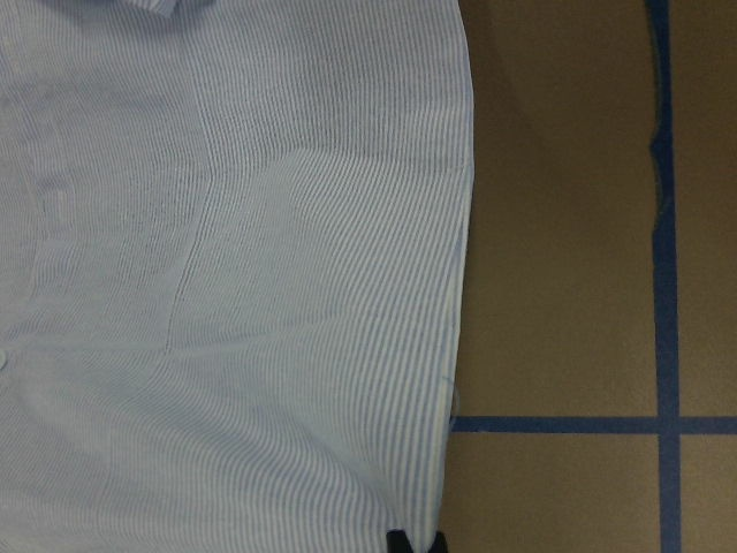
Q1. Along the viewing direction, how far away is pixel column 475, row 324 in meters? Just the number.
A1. 0.285

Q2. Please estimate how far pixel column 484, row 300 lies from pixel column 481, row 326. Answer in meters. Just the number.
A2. 0.015

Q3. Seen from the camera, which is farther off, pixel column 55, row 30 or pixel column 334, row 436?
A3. pixel column 55, row 30

